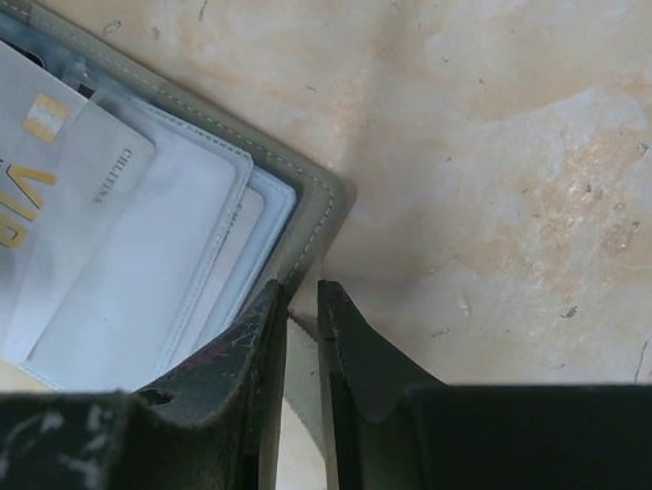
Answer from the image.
**Question:** State the lateral offset of the silvery credit card at (19, 169) with respect to the gripper tips.
**Answer:** Should be 0.075 metres left.

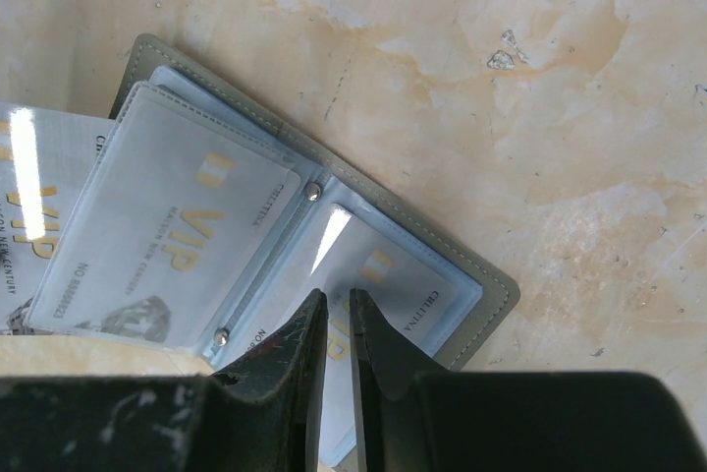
**Question:** State the lateral offset of the white VIP card at (16, 151) with respect to the gripper tips.
**Answer:** Should be 0.085 metres left.

